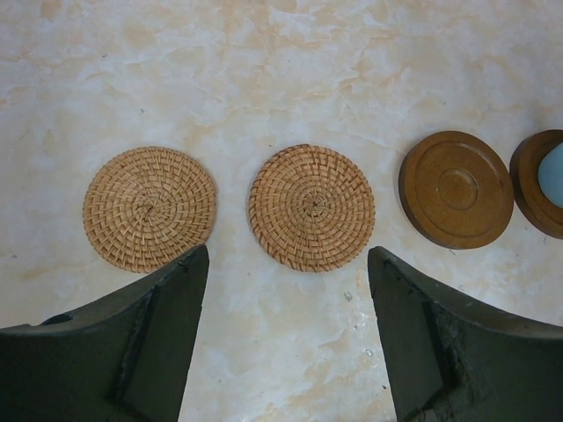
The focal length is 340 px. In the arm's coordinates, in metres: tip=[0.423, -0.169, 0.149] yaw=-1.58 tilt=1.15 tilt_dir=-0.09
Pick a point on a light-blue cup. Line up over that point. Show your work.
Light-blue cup: at (548, 184)
Going straight down, the gripper lands at: (264, 278)
Gap right in the picture ≈ 0.259 m
Gap up in the picture ≈ 0.086 m
Picture right, in the arm's axes = (cos(yaw), sin(yaw)) = (cos(-1.58), sin(-1.58)) = (-0.009, -1.000)
Picture up, in the arm's axes = (-sin(yaw), cos(yaw)) = (1.000, -0.009)
Move = gap right · picture right + gap up · picture up = 0.259 · (-0.009, -1.000) + 0.086 · (1.000, -0.009) = (0.084, -0.260) m
Target = tip + move = (0.423, -0.169) + (0.084, -0.260) = (0.507, -0.429) m
Length of the move = √(0.084² + (-0.260)²) = 0.273 m
Lined up before moving (within 0.02 m)? 0.273 ≥ 0.02, so no
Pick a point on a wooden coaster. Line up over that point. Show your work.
Wooden coaster: at (456, 193)
Going straight down, the gripper lands at: (264, 278)
Gap right in the picture ≈ 0.171 m
Gap up in the picture ≈ 0.077 m
Picture right, in the arm's axes = (cos(yaw), sin(yaw)) = (cos(-1.58), sin(-1.58)) = (-0.009, -1.000)
Picture up, in the arm's axes = (-sin(yaw), cos(yaw)) = (1.000, -0.009)
Move = gap right · picture right + gap up · picture up = 0.171 · (-0.009, -1.000) + 0.077 · (1.000, -0.009) = (0.075, -0.172) m
Target = tip + move = (0.423, -0.169) + (0.075, -0.172) = (0.498, -0.341) m
Length of the move = √(0.075² + (-0.172)²) = 0.188 m
Lined up before moving (within 0.02 m)? 0.188 ≥ 0.02, so no
